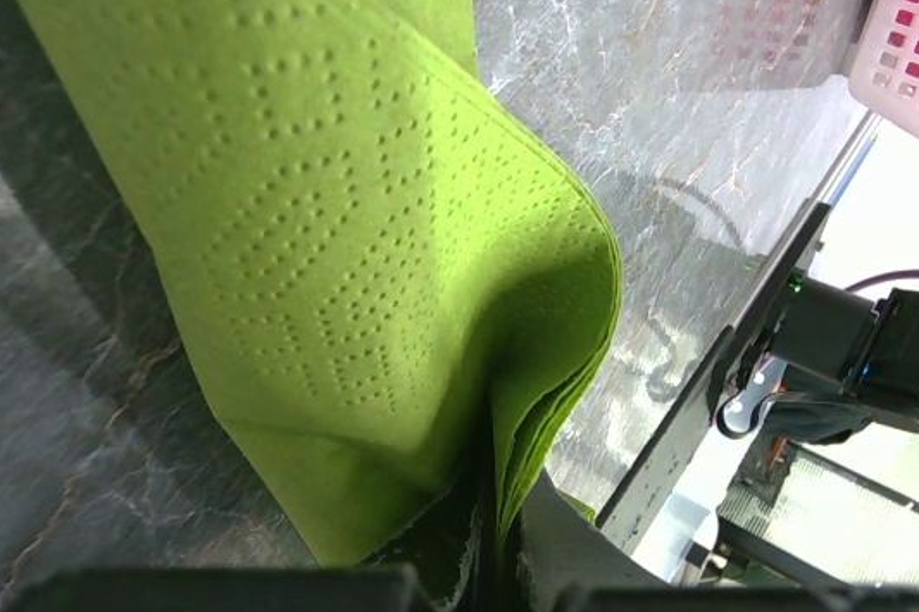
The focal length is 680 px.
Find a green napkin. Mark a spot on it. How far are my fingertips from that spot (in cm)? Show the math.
Where the fingertips would meet: at (500, 449), depth ~ 14.9 cm
Green napkin: at (392, 274), depth ~ 8.5 cm
Forward = object depth - fingertip depth = 8.5 - 14.9 = -6.4 cm
Right of the fingertips ~ -1.3 cm
Down from the fingertips ~ -3.0 cm
Distance = sqrt(forward**2 + right**2 + down**2) = sqrt((-6.4)**2 + (-1.3)**2 + (-3.0)**2) = 7.2 cm
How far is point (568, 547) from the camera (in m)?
0.08
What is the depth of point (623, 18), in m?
0.14
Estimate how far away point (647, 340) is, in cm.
26.7
